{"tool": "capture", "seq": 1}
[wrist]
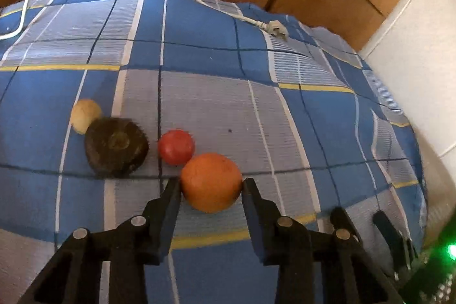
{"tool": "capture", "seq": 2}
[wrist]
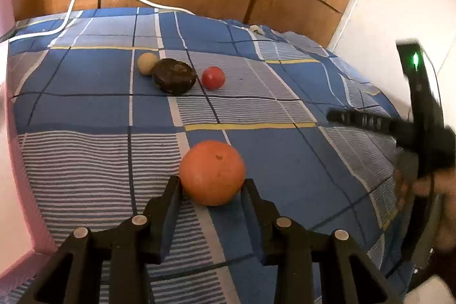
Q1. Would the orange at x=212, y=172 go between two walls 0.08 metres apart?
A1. yep

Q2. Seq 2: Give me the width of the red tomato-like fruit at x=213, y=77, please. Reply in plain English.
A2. roughly 0.026 metres

